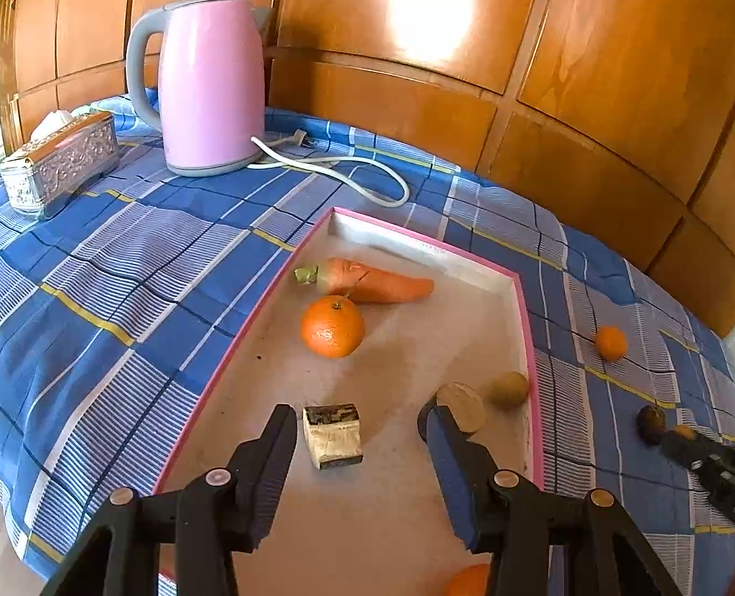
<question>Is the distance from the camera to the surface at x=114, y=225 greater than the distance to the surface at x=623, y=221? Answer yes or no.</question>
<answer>No</answer>
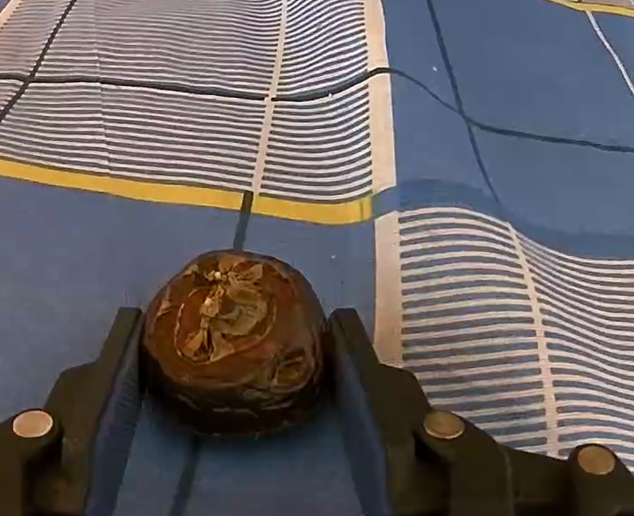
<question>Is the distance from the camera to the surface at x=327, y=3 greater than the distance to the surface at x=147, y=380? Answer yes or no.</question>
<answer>Yes</answer>
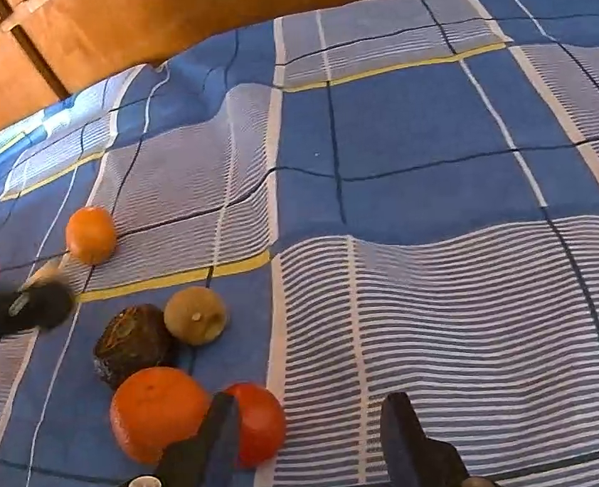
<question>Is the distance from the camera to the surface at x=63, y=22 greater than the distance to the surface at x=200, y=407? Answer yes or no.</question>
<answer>Yes</answer>
